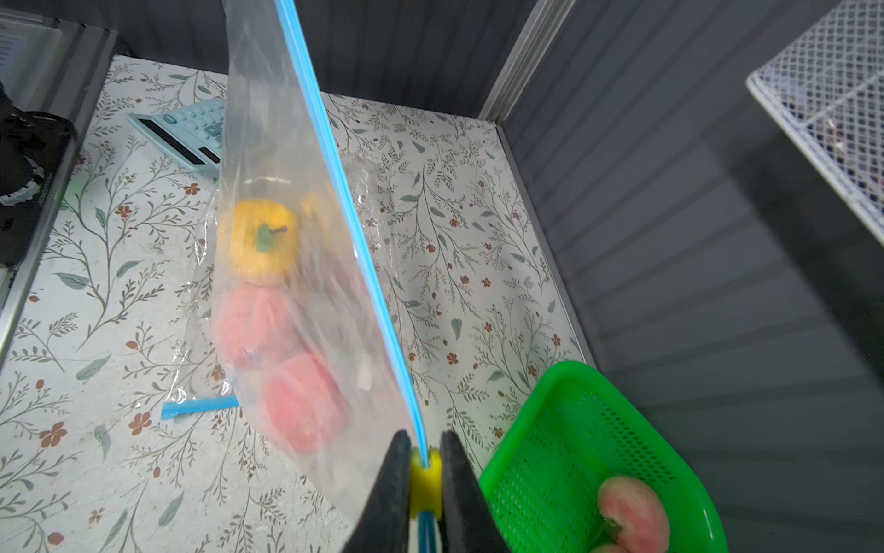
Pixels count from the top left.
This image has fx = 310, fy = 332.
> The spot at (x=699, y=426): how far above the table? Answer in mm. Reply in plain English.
The spot at (x=699, y=426) is 101 mm above the table.
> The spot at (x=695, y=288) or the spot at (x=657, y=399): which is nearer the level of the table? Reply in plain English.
The one that's lower is the spot at (x=657, y=399).
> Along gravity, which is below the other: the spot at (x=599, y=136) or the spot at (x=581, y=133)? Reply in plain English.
The one that's lower is the spot at (x=581, y=133).
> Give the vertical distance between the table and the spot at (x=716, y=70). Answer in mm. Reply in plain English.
The spot at (x=716, y=70) is 312 mm above the table.
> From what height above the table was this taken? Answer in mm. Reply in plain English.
The lens's height over the table is 410 mm.
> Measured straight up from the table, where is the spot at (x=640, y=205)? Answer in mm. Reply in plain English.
The spot at (x=640, y=205) is 167 mm above the table.
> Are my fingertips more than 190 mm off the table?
yes
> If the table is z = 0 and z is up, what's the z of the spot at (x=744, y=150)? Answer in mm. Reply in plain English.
Relative to the table, the height of the spot at (x=744, y=150) is 288 mm.
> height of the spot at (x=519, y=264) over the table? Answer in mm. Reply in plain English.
The spot at (x=519, y=264) is 0 mm above the table.
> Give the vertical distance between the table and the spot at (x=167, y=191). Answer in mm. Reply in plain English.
Measured up from the table, the spot at (x=167, y=191) is at 0 mm.
